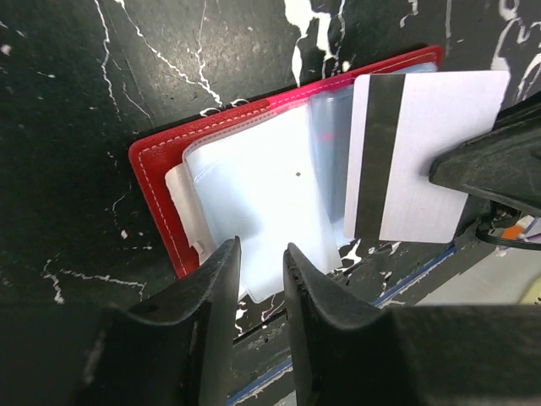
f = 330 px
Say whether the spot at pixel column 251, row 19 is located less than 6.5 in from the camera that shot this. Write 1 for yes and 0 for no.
1

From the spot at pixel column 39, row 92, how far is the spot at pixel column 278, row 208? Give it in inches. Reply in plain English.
Estimated: 4 in.

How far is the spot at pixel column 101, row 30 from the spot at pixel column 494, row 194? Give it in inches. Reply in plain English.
6 in or so.

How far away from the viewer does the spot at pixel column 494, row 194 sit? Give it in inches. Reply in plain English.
Close to 5 in.

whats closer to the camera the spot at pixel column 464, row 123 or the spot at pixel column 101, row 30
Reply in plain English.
Closer: the spot at pixel column 101, row 30

